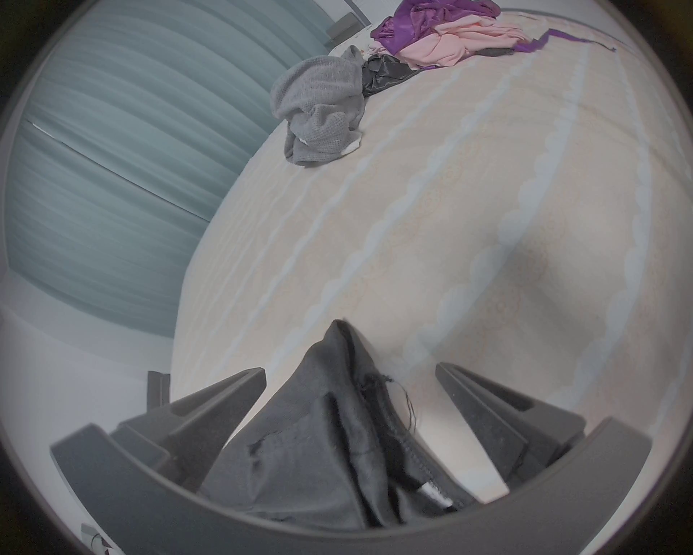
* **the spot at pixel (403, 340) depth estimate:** 10.3 cm
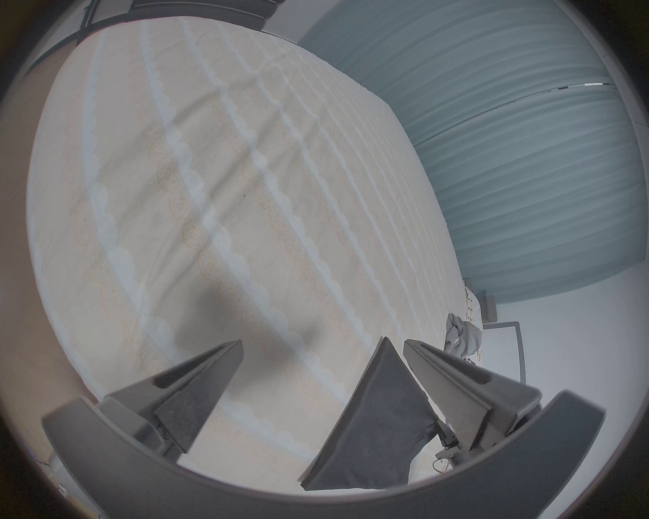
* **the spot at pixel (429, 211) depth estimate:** 68.5 cm
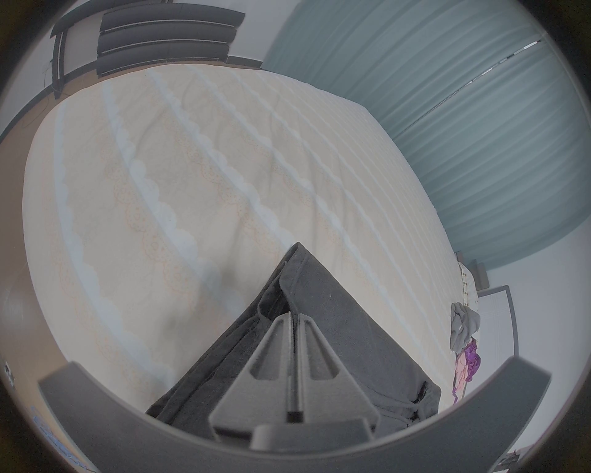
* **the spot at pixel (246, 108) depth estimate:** 20.2 cm
